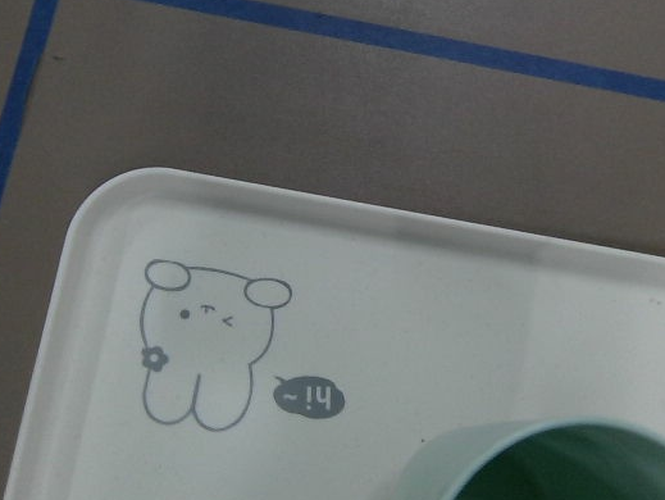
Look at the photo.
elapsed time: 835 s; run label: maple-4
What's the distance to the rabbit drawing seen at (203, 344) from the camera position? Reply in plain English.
Looks like 24.1 cm.
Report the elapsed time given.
835 s
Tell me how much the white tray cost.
Can't tell from the photo.
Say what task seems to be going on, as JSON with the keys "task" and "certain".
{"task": "possibly placing a green cup on a white tray or picking it up", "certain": false}
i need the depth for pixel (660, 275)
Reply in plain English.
Pixel (660, 275) sits about 24.8 cm away.
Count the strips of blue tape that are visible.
There are two strips of blue tape visible.
